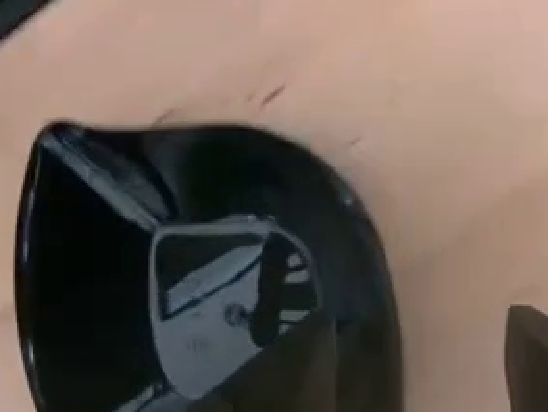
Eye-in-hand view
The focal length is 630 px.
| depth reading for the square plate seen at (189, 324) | 14 centimeters |
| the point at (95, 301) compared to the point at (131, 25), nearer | the point at (95, 301) |
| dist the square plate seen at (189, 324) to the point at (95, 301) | 2 centimeters |
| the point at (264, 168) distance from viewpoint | 13 centimeters |
